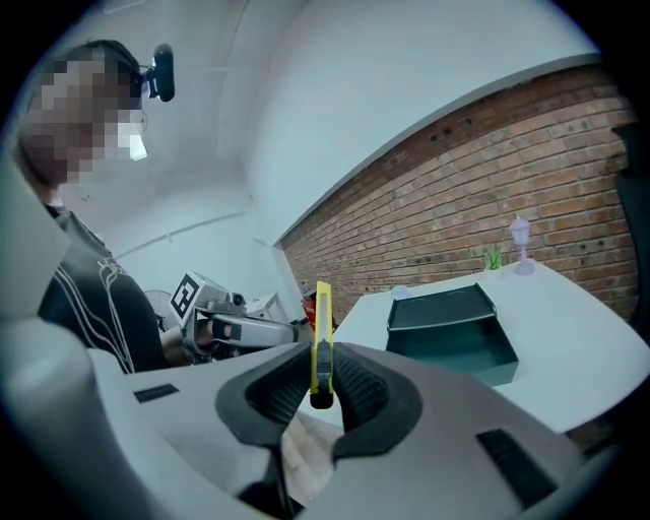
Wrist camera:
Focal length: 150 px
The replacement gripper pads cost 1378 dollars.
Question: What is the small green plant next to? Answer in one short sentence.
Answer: The small green plant is next to a pale purple lamp-shaped ornament.

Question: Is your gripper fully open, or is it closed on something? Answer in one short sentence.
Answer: It looks closed on a slim yellow and grey object.

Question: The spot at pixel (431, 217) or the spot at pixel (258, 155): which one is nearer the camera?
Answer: The spot at pixel (431, 217), I think.

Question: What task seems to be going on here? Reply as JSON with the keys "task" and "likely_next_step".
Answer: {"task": "moving a held object at a table", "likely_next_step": "possibly placing it in the open box"}

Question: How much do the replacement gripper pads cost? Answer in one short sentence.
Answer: The replacement gripper pads cost 1378 dollars.

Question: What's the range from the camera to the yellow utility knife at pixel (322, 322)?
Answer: That's 11.4 centimetres.

